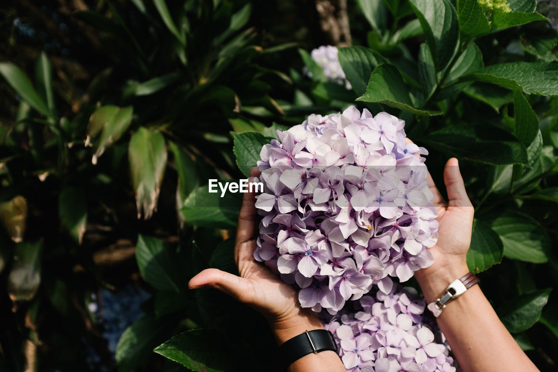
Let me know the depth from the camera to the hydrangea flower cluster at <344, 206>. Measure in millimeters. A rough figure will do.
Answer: 305 millimeters
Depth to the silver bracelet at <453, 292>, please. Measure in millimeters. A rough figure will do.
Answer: 372 millimeters
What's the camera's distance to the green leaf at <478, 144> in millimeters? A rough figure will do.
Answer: 402 millimeters
